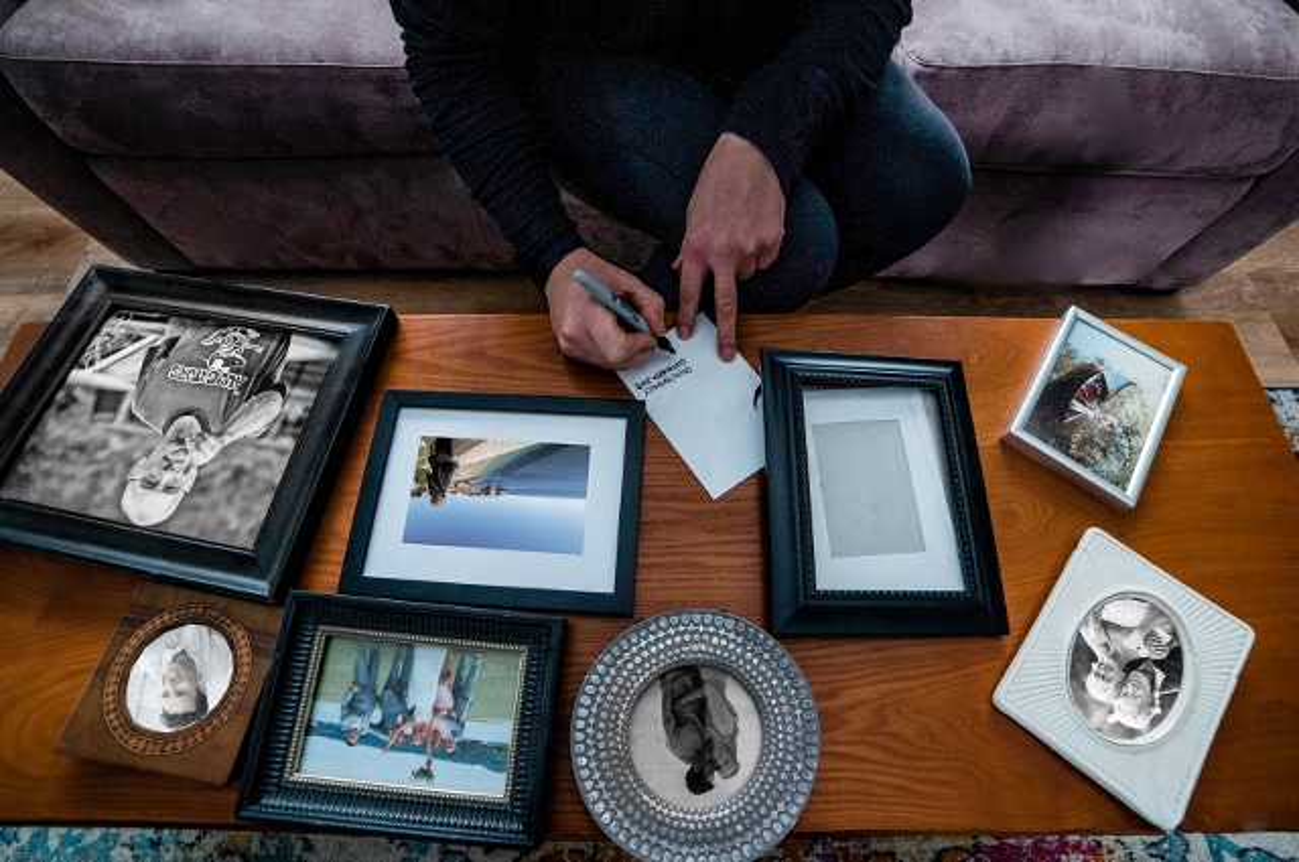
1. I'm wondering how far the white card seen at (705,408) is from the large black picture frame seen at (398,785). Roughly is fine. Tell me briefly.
Estimated: 419 millimetres.
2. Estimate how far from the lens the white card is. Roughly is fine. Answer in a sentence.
I'd say 840 millimetres.
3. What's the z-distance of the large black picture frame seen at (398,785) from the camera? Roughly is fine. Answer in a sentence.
It's about 695 millimetres away.
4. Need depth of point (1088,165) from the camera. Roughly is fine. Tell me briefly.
1188 millimetres or so.
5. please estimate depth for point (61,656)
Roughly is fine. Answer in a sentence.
The depth is 751 millimetres.
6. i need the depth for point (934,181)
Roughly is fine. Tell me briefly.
993 millimetres from the camera.
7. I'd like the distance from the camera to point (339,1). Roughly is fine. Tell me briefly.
Maybe 1123 millimetres.
